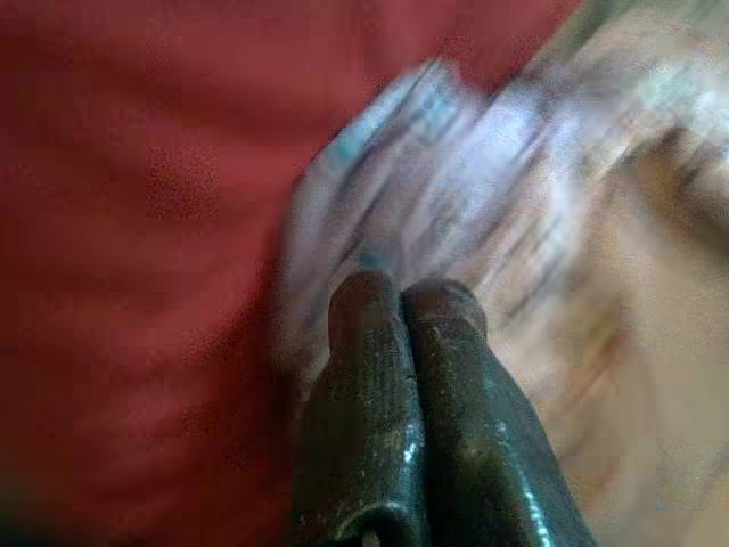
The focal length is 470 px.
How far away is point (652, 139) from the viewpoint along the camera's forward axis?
0.40 meters

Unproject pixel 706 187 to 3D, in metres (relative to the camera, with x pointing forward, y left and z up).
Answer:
(0.364, -0.274, 0.067)

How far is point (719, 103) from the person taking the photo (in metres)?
0.40

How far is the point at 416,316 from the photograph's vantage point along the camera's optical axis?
76 millimetres

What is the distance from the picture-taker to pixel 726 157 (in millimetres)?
369

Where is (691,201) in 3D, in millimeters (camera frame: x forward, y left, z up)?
(361, -260, 55)

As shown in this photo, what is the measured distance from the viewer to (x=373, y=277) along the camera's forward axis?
3.62 inches

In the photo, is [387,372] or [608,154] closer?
[387,372]

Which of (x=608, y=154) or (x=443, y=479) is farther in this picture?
(x=608, y=154)

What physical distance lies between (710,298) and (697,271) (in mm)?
21

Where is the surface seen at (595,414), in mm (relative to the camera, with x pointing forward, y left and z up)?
(321, -162, -101)

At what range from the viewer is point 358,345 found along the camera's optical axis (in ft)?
0.23

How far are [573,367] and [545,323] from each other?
0.04 meters

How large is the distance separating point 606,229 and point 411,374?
1.176 ft

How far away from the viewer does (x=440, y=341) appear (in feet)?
0.22

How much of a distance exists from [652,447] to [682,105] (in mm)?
297

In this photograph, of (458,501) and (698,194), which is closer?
(458,501)

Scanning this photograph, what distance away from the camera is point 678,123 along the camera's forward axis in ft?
1.31

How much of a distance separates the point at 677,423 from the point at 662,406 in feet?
0.05

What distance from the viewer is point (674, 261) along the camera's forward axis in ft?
1.11
